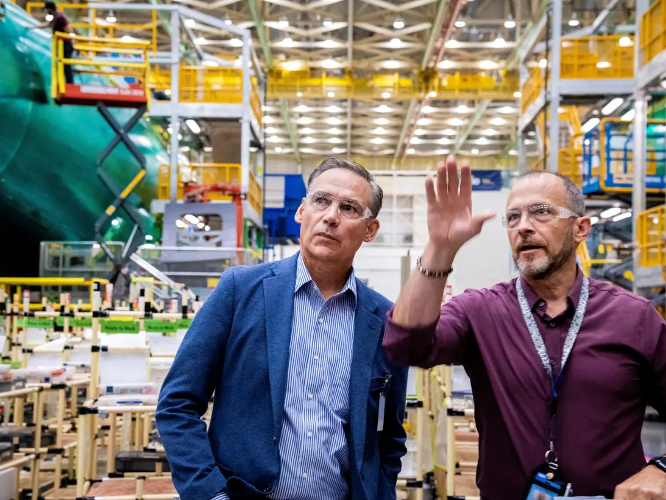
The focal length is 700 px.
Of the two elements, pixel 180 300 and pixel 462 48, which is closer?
pixel 180 300

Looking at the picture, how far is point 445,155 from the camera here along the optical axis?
39.0 metres

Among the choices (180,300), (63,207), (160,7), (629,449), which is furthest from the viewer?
(63,207)

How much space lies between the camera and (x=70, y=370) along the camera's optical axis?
26.1 feet

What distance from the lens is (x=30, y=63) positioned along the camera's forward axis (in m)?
18.5

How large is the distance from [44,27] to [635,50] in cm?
1229

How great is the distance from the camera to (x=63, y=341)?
29.2 ft

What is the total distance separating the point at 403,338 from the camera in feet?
6.36

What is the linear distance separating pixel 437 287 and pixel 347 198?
585 mm

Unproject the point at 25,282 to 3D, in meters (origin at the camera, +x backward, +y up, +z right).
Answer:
(-16.82, -0.79, -7.46)

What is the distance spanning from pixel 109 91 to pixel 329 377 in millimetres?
15260

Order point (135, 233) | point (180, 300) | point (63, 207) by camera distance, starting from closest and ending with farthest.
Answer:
point (180, 300), point (63, 207), point (135, 233)

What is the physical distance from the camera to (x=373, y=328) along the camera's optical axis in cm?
237

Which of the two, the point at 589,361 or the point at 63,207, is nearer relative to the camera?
the point at 589,361

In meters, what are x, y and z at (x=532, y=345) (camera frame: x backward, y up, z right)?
(-2.14, -0.29, 0.61)

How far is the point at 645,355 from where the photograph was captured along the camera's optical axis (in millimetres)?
2102

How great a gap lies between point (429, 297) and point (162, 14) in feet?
80.8

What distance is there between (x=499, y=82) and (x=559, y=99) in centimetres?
1336

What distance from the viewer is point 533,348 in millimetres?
2133

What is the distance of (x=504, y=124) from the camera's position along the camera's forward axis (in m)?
33.5

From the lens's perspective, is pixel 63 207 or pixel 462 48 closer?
pixel 63 207

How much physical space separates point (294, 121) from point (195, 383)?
32028 mm

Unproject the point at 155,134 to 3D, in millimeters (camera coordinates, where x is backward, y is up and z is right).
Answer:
(-25543, 4245, -6542)
